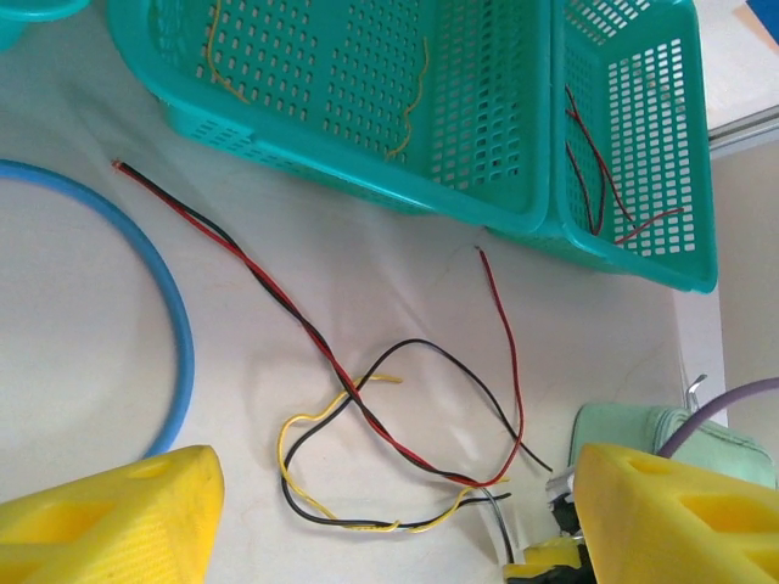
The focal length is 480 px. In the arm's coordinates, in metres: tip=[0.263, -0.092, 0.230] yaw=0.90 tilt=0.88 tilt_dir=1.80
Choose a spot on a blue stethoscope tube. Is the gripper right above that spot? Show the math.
Blue stethoscope tube: at (183, 330)
Going straight down, the gripper lands at: (166, 419)
Error right in the image ≈ 0.004 m
Error up in the image ≈ 0.049 m
Image right, in the arm's axes = (cos(yaw), sin(yaw)) = (cos(0.90), sin(0.90)) = (0.622, 0.783)
Image up, in the arm's axes = (-sin(yaw), cos(yaw)) = (-0.783, 0.622)
Move = error right × image right + error up × image up = 0.004 × (0.622, 0.783) + 0.049 × (-0.783, 0.622) = (-0.036, 0.034) m
Target = tip + move = (0.263, -0.092) + (-0.036, 0.034) = (0.227, -0.058) m
Length of the move = √((-0.036)² + 0.034²) = 0.050 m
Lined up (within 0.02 m)? 0.050 ≥ 0.02, so no
